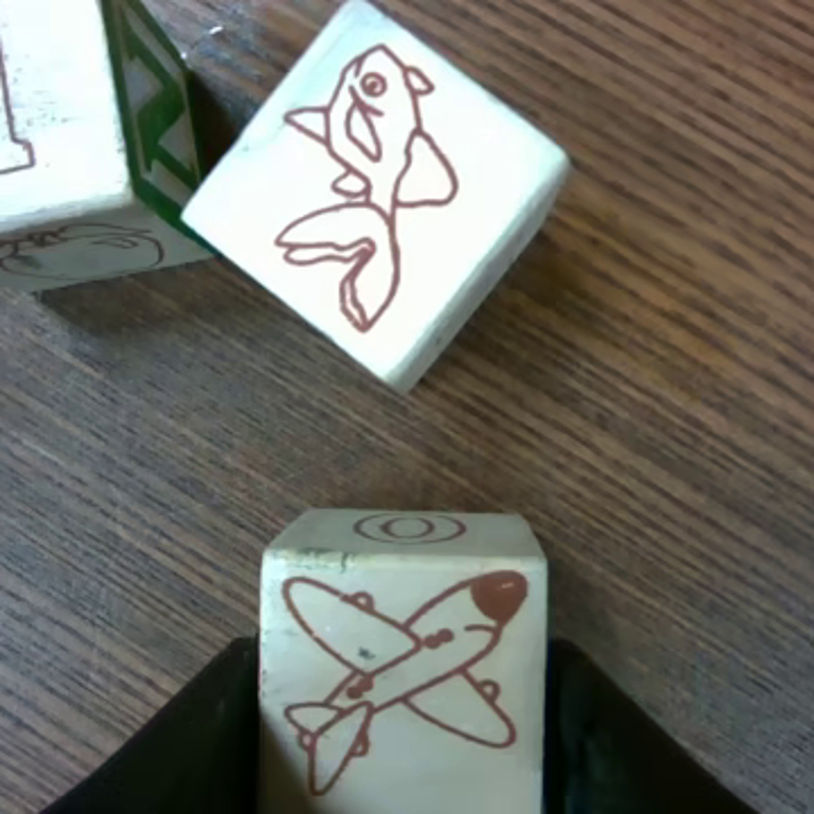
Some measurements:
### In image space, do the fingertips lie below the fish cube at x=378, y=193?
Yes.

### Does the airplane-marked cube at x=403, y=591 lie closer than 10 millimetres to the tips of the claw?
No.

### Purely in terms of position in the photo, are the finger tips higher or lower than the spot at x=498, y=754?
Higher.

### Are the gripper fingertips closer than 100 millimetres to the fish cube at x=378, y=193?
Yes.

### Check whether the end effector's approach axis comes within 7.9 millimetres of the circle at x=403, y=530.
No.

